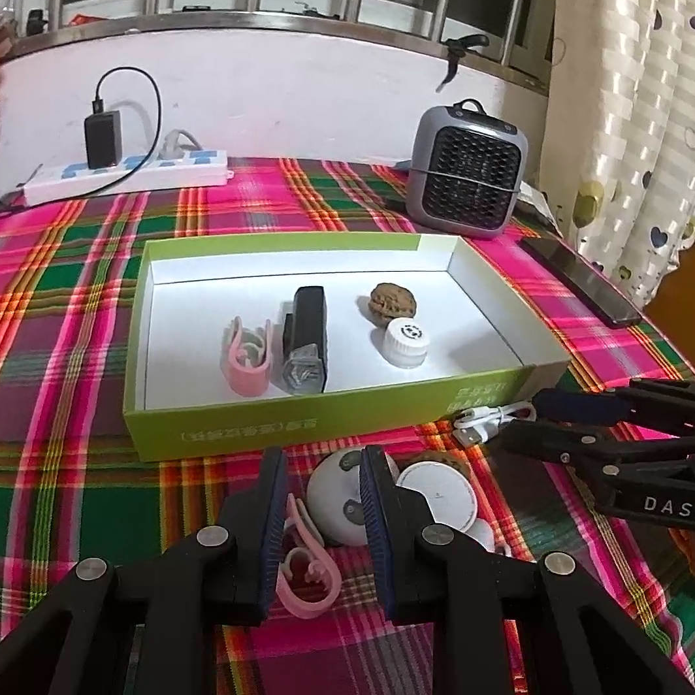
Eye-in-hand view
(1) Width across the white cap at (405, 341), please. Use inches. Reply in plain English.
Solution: The estimated width of the white cap at (405, 341) is 1.0 inches.
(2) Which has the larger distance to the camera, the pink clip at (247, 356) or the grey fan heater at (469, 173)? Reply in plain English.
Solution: Of the pink clip at (247, 356) and the grey fan heater at (469, 173), the one with the larger depth is the grey fan heater.
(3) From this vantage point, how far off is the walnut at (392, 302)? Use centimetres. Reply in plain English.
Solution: The walnut at (392, 302) sits 24.4 centimetres from the camera.
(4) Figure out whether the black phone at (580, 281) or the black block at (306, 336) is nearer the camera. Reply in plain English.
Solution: The black block at (306, 336) and the black phone at (580, 281) differ in depth, and the closer of them is the black block.
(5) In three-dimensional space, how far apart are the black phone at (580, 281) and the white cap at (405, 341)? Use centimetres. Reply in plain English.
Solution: The direct distance between the black phone at (580, 281) and the white cap at (405, 341) works out to 27.9 centimetres.
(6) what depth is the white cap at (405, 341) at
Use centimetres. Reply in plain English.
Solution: Measured from the camera, the white cap at (405, 341) is 22.5 centimetres away.
